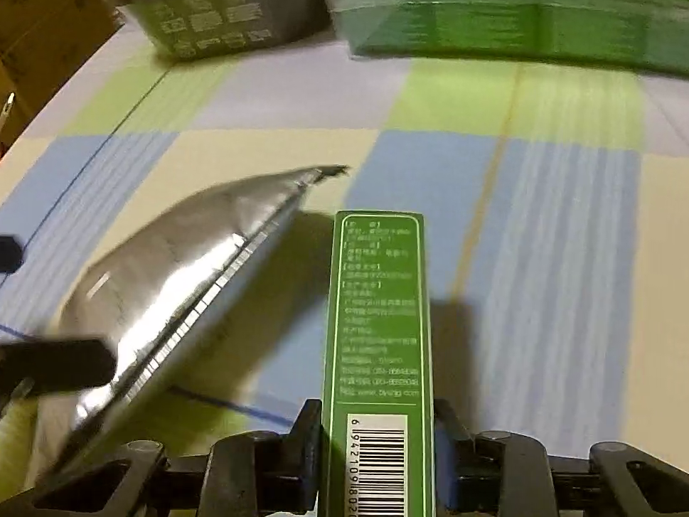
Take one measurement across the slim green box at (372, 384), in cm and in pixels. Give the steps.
Real span ≈ 2.5 cm
Opposite edges: (323, 384), (431, 384)
Span in the image = 431 - 323 = 108 px
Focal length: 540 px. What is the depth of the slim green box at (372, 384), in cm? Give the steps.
Distance = focal length * real span / span in the image = 540 * 2.5 / 108 = 12.5 cm
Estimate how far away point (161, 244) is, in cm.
20.4
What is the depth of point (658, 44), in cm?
26.3
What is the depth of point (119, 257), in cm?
20.6
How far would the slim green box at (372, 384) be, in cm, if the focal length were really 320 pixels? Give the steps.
Distance = focal length * real span / span in the image = 320 * 2.5 / 108 = 7.4 cm
